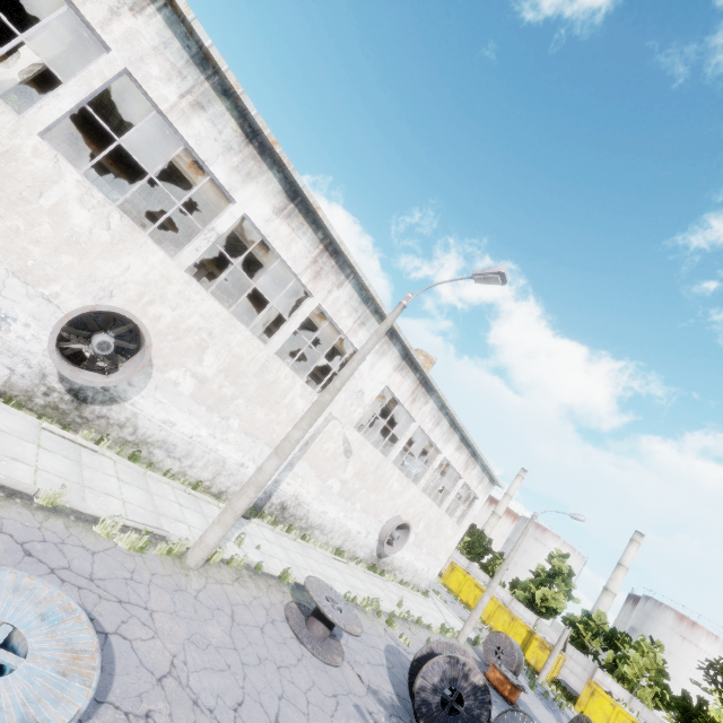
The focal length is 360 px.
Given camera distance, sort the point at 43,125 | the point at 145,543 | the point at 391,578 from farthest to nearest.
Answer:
the point at 391,578 > the point at 43,125 > the point at 145,543

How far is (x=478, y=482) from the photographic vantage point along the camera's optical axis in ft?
88.0

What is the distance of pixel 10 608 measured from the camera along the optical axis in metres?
3.77

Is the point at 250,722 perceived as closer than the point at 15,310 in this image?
Yes

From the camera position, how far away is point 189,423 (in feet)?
39.8

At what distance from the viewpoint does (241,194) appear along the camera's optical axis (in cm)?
1110

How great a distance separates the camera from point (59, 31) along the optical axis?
9.59 metres

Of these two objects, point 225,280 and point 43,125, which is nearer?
point 43,125

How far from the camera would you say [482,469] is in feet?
87.5

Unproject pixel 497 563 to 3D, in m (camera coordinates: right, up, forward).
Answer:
(20.09, -29.76, 53.34)

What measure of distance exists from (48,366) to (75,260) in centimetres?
286

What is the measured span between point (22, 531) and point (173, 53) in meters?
11.1

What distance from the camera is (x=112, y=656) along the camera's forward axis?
203 inches

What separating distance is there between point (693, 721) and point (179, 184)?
200ft

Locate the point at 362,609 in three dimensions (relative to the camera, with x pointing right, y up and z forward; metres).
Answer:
(0.02, -9.82, 14.32)

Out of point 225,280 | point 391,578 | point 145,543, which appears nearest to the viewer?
point 145,543

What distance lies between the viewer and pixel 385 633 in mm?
13883

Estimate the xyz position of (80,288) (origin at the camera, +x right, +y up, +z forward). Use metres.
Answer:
(-7.27, 1.89, 9.37)

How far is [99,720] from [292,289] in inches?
554

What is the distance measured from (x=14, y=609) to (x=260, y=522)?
1121cm

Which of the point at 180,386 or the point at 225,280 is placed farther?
the point at 225,280

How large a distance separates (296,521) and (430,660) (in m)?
8.34

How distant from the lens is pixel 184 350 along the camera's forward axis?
11383 mm
